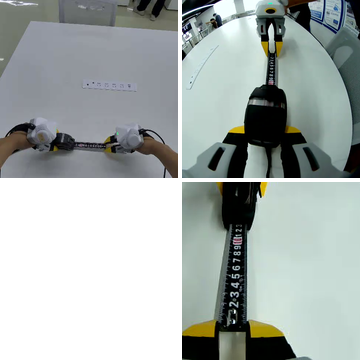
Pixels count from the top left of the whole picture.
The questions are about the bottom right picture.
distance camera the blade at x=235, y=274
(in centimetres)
15.0 cm.
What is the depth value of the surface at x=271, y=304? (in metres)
0.157 m.
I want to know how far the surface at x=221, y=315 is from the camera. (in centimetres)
12.4 cm.
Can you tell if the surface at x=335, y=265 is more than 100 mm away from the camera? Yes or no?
Yes.
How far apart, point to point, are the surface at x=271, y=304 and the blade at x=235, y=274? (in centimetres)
4.9 cm.
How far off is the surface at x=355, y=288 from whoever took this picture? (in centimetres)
19.2 cm.
